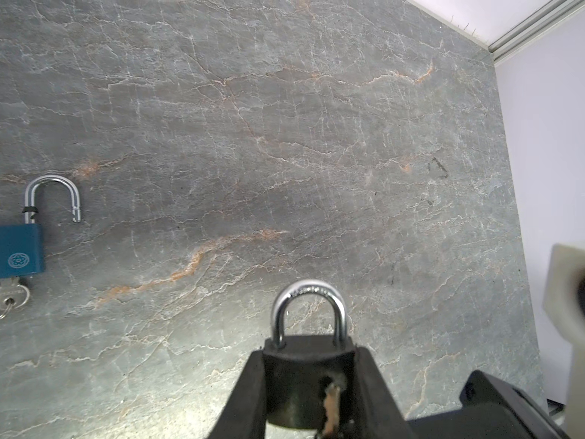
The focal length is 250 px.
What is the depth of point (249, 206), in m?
0.270
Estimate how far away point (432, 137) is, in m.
0.425
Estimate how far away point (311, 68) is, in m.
0.336
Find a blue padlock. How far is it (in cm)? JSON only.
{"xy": [3, 249], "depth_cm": 17.6}
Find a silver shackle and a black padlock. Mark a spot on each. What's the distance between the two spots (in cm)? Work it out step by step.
Silver shackle: at (305, 286), depth ~ 8.4 cm
Black padlock: at (308, 361), depth ~ 8.3 cm
Gap across the image ~ 2.3 cm
Depth gap = 8.4 - 8.3 = 0.1 cm
Distance = sqrt(gap across the image**2 + depth gap**2) = sqrt(2.3**2 + 0.1**2) = 2.3 cm
